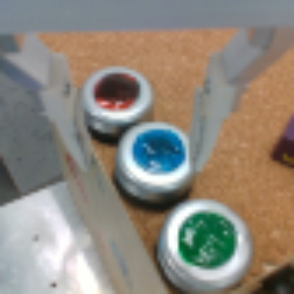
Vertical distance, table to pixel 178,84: 0 centimetres
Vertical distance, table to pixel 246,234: 3 centimetres
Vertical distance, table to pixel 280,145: 2 centimetres
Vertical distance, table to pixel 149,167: 4 centimetres
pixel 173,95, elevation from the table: 0 centimetres
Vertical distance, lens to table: 29 centimetres
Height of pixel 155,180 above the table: 4 centimetres
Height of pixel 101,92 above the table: 4 centimetres
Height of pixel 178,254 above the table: 3 centimetres
